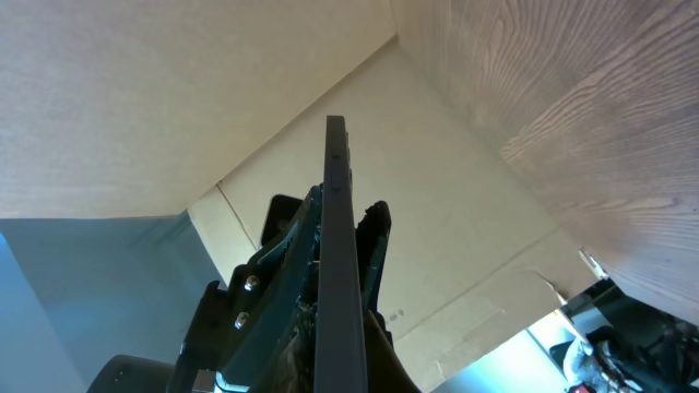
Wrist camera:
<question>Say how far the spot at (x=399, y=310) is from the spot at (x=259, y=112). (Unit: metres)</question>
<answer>0.640 m</answer>
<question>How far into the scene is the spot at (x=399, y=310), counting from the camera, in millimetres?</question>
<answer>986 mm</answer>
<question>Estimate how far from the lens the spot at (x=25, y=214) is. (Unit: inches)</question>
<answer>23.2 in</answer>
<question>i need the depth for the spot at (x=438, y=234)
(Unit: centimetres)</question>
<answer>95.6 cm</answer>
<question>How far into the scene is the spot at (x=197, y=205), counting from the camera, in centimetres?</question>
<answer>104.0 cm</answer>
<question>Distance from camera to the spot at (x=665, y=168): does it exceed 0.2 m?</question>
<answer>Yes</answer>
